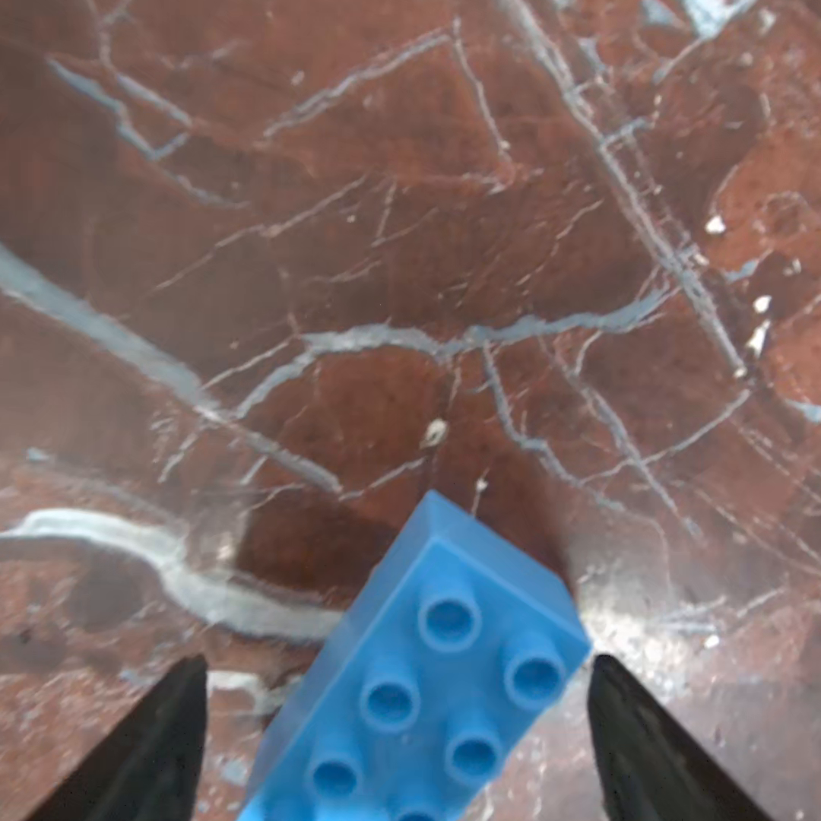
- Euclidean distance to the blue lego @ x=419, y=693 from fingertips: 1.7 centimetres
